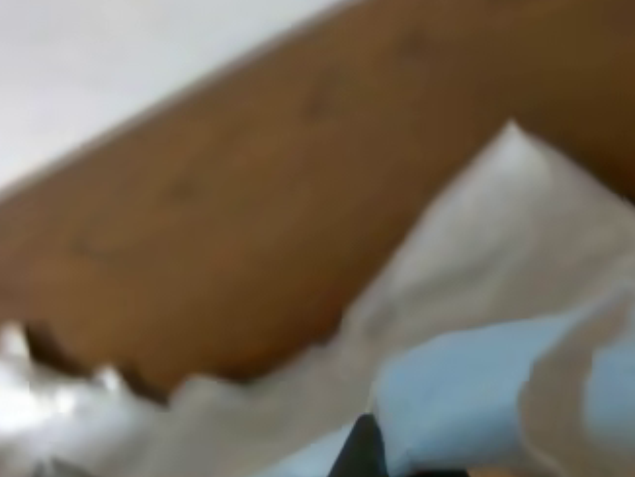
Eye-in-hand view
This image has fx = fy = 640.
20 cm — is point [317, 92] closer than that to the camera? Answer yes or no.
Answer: No
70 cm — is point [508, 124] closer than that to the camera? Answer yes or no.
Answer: Yes
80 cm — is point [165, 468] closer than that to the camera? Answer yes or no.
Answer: Yes
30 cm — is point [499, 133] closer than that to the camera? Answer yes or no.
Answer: No
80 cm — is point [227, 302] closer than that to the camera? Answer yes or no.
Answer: Yes
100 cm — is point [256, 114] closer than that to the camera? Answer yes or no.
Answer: Yes
